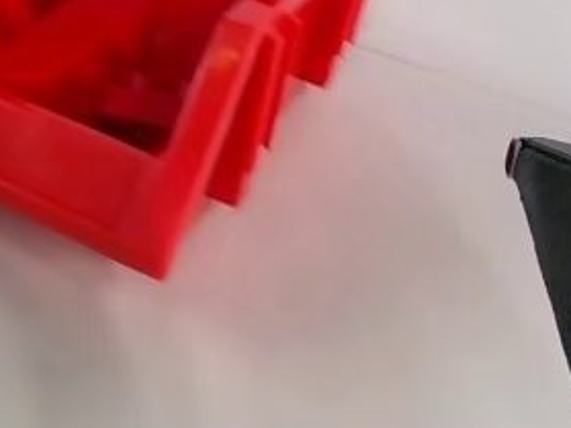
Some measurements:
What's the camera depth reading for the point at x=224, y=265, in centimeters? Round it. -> 25
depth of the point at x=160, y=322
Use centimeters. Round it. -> 23
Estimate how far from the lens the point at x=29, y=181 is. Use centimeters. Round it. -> 21
